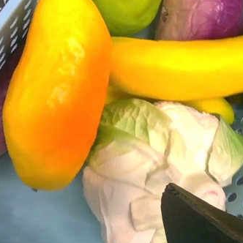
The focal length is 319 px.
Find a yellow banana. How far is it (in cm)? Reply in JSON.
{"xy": [203, 61], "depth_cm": 19.5}
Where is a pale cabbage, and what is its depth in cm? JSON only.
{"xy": [152, 168], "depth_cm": 19.4}
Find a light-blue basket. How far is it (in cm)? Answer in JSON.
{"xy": [57, 241], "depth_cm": 26.3}
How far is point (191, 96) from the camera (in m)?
0.206
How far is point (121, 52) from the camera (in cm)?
20.0
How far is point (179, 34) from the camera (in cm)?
22.2
